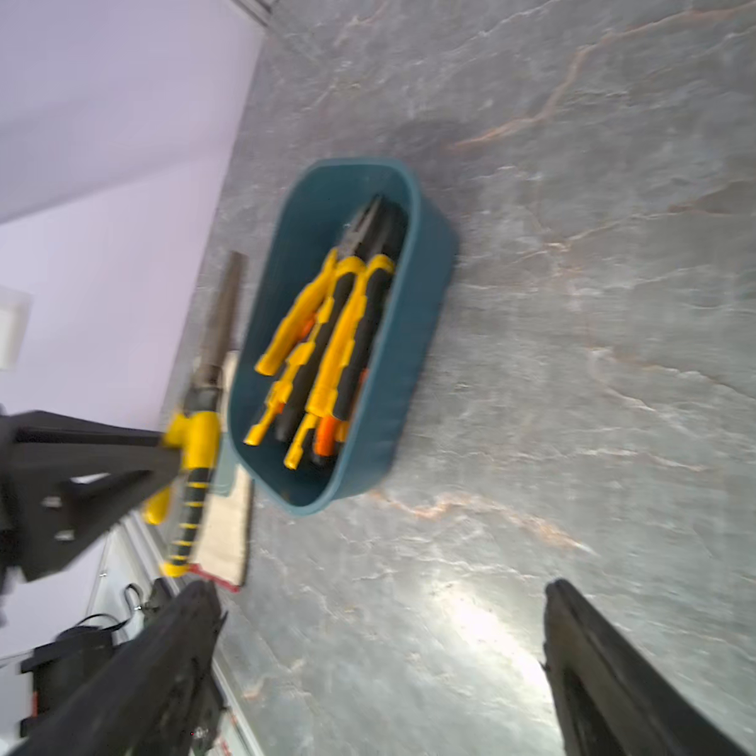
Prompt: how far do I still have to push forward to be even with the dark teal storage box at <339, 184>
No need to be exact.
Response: Approximately 32 cm.

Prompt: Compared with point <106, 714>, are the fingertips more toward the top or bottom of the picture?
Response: Top.

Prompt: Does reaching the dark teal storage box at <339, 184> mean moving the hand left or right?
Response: Left.

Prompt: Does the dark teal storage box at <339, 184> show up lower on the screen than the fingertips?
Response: No.

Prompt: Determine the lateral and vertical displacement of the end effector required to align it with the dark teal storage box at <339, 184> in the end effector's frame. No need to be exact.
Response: Left: 3 cm, then up: 6 cm.

